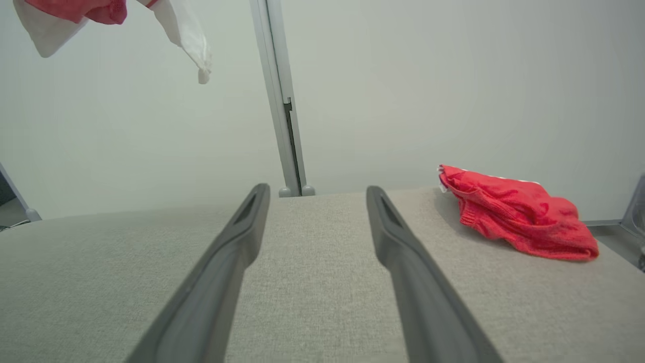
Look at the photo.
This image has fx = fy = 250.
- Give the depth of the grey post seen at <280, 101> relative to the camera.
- 63.7 centimetres
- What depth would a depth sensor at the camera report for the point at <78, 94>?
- 65.2 centimetres
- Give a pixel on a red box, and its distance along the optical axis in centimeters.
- I don't see any red box in this image.
